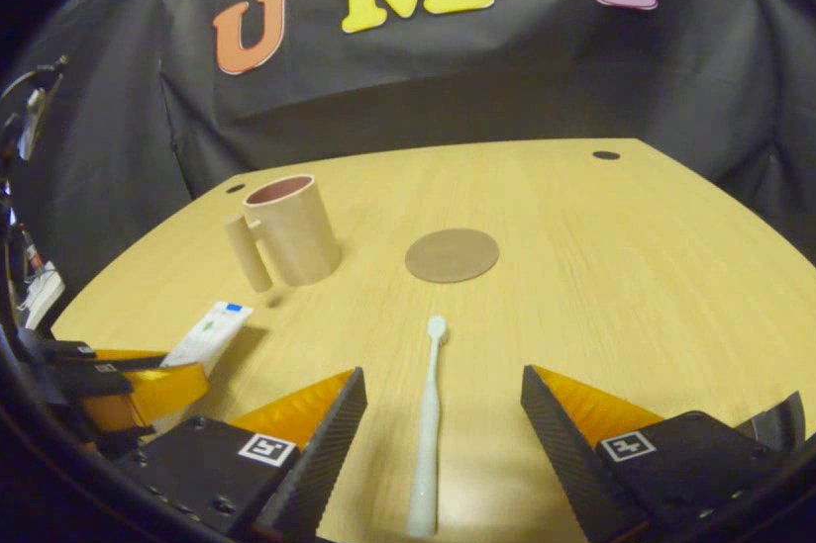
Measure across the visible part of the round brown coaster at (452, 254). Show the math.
Physical size ≈ 8.6 cm
Edges: (405, 259), (499, 252)
Apparent size = √((499 - 405)² + (259 - 252)²) = 94 px
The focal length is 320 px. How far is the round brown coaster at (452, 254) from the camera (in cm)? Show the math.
Depth = focal length · physical size / apparent size = 320 · 8.6 / 94 = 29.3 cm
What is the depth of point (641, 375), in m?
0.145
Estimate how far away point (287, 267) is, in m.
0.255
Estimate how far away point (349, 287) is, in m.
0.262
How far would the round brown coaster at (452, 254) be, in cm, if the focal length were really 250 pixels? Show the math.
Depth = focal length · physical size / apparent size = 250 · 8.6 / 94 = 22.9 cm
